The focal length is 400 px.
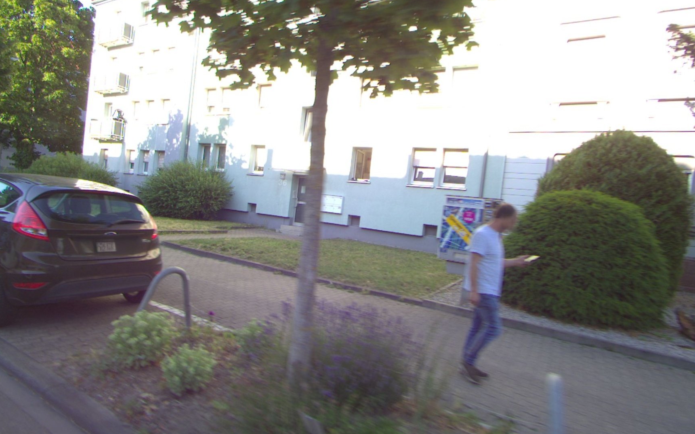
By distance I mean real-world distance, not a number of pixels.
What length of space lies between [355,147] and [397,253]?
4857 mm

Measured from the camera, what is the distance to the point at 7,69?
14.8 meters

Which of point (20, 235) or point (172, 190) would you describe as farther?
point (172, 190)

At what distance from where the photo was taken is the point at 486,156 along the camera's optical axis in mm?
13188

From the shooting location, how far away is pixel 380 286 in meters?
7.35

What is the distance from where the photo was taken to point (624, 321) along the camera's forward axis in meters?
5.99

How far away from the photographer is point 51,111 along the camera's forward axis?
25599mm

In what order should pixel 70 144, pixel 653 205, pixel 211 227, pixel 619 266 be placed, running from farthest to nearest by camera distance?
1. pixel 70 144
2. pixel 211 227
3. pixel 653 205
4. pixel 619 266

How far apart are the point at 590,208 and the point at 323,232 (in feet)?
18.0

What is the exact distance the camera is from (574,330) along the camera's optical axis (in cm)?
583

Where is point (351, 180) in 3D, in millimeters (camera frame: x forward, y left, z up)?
(15981, -167, 1420)

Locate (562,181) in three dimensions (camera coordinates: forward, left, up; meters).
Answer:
(9.21, -4.86, 0.76)

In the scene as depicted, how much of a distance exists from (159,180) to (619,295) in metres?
17.5

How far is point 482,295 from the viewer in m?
3.76

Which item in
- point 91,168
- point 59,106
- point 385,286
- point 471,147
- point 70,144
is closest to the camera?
point 385,286

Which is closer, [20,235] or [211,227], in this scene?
[20,235]

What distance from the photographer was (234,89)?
10.6ft

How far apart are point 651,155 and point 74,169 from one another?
83.7 feet

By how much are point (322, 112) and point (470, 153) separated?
11.8 metres

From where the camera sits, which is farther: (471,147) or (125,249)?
(471,147)

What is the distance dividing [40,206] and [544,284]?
6738 mm

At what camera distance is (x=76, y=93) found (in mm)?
26551

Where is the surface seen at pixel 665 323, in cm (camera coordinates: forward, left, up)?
(642, -499, -161)
